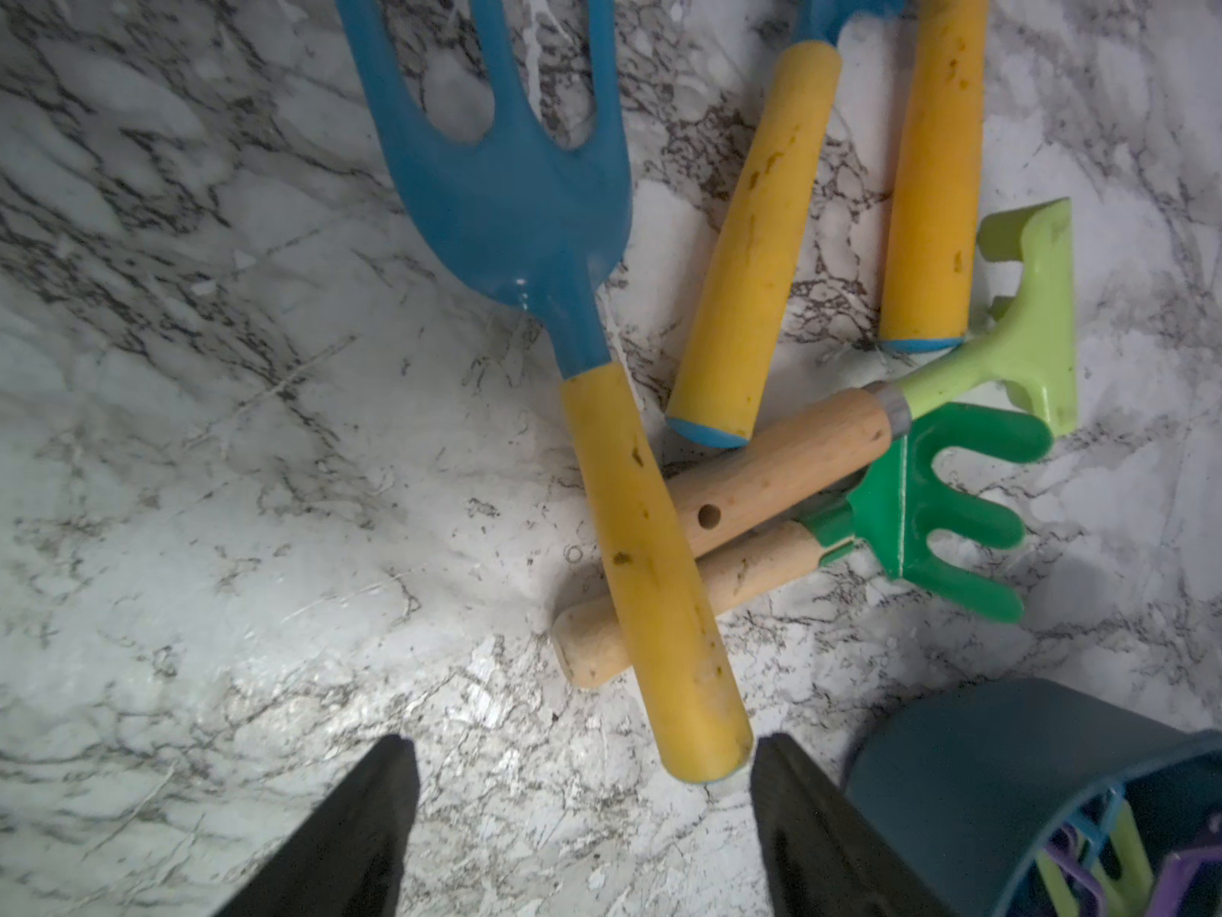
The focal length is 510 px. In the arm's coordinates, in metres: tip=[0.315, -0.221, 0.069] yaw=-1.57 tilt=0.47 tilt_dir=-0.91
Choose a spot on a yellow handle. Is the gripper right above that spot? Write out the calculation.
Yellow handle: at (670, 628)
Spot straight below the gripper: (499, 614)
Error right in the picture ≈ 0.031 m
Error up in the picture ≈ 0.010 m (measured in the arm's xy plane; from this camera angle, the point appears below the landing spot)
Picture right, in the arm's axes = (cos(yaw), sin(yaw)) = (cos(-1.57), sin(-1.57)) = (0.001, -1.000)
Picture up, in the arm's axes = (-sin(yaw), cos(yaw)) = (1.000, 0.001)
Move = error right · picture right + error up · picture up = 0.031 · (0.001, -1.000) + 0.010 · (1.000, 0.001) = (0.010, -0.031) m
Target = tip + move = (0.315, -0.221) + (0.010, -0.031) = (0.325, -0.252) m
Length of the move = √(0.010² + (-0.031)²) = 0.033 m
Lined up (within 0.02 m)? 0.033 ≥ 0.02, so no
